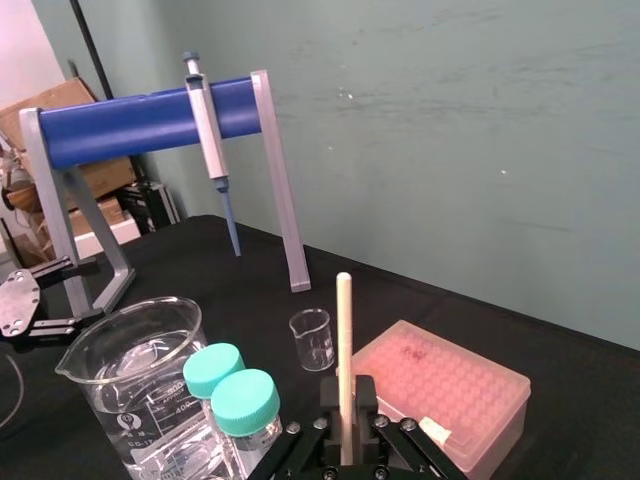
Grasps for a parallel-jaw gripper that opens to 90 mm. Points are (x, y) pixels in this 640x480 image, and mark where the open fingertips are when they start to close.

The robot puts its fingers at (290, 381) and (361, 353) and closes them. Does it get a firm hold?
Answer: No

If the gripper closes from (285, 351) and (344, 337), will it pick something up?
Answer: Yes

